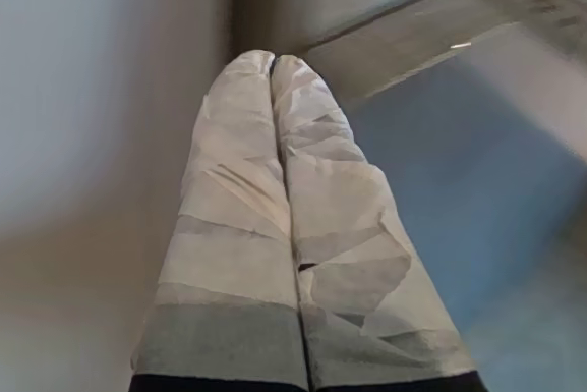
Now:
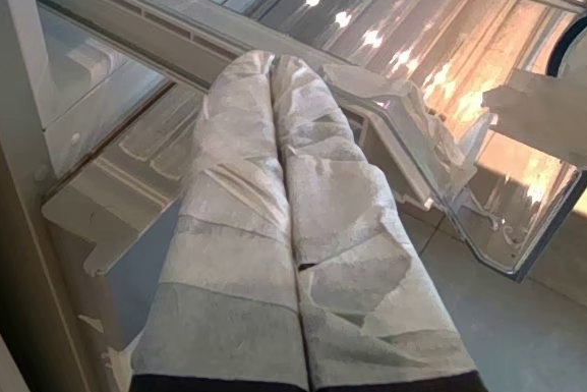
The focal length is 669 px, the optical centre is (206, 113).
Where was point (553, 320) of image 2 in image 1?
out of view
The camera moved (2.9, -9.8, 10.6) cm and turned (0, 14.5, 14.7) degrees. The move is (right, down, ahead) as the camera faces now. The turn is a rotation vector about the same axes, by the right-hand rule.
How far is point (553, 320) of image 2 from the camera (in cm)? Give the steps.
In image 1: out of view, so can't triangulate
Depth by eye: about 118.7 cm
